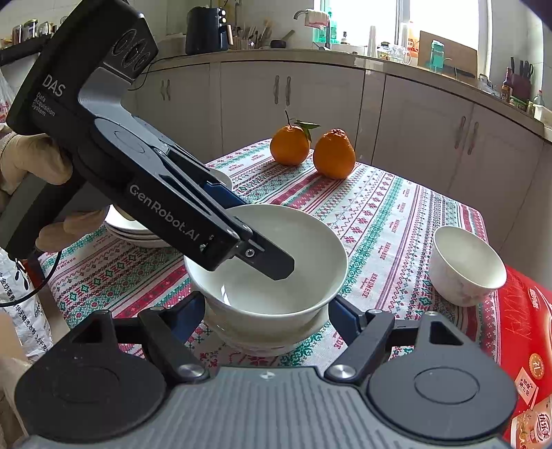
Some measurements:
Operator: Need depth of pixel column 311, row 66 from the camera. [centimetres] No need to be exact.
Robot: 93 cm
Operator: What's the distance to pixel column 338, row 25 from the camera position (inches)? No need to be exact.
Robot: 45 in
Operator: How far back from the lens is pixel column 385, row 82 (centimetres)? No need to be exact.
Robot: 81 cm
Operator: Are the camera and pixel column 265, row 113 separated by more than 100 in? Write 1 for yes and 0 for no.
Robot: 0
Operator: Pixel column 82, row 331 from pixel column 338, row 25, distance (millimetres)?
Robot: 1792 mm
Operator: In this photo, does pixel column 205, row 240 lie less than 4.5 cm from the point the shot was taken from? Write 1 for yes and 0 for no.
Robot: 0
